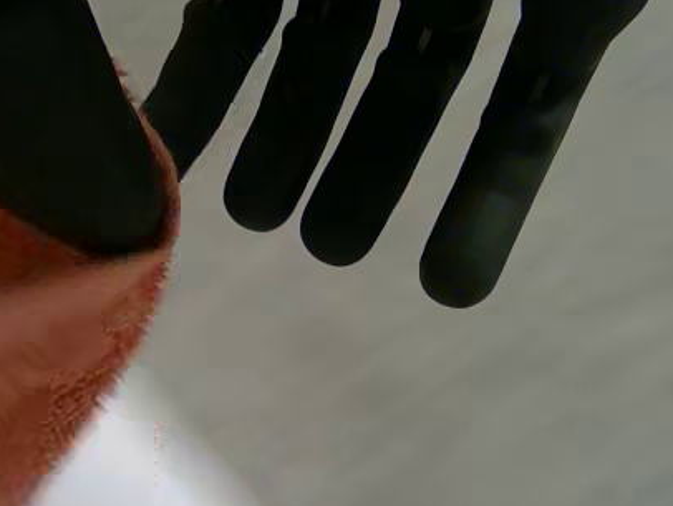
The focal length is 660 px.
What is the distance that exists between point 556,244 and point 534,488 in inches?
7.76

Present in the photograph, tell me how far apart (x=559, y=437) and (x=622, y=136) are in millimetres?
235

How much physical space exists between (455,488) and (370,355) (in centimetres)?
13.0

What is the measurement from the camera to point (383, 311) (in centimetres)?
54.0

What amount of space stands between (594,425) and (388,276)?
0.20 metres

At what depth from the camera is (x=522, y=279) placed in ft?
1.74

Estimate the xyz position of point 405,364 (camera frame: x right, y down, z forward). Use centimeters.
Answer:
(5.5, 9.1, 54.2)

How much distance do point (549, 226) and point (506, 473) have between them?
20.1 centimetres

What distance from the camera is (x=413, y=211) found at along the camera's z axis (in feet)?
1.77

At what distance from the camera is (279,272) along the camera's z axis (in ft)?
1.79

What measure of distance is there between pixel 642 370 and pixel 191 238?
1.219 ft

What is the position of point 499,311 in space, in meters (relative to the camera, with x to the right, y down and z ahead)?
(0.127, 0.046, 0.532)

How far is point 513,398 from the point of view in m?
0.54

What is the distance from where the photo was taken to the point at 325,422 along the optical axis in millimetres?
551

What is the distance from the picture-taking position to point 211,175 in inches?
21.37

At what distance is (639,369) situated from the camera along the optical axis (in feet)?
1.73

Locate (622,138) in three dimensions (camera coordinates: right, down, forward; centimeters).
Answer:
(20.9, -8.4, 51.5)

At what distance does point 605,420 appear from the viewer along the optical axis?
0.53 metres
